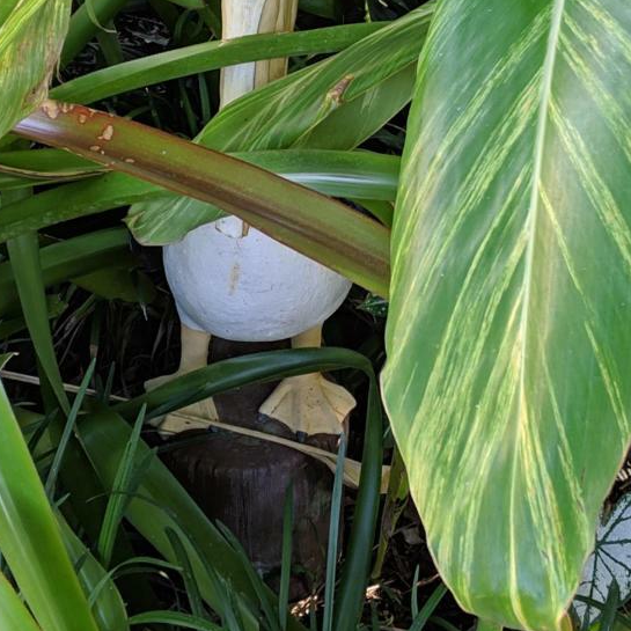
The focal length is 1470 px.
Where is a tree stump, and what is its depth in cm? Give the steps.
Position in the image: (257, 479)
Edge pixels: (211, 343), (310, 588)
Size in the image = √((310 − 211)² + (588 − 343)²) = 264 px
Physical size ≈ 28.1 cm
Distance from the camera = focal length × physical size / size in the image = 1470 × 28.1 / 264 = 156.5 cm
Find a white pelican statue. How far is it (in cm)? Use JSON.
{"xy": [230, 249], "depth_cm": 146.5}
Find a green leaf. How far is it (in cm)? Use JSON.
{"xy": [131, 191], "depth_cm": 122.4}
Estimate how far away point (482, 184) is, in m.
0.913
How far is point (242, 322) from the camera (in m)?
1.514
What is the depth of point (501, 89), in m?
0.933
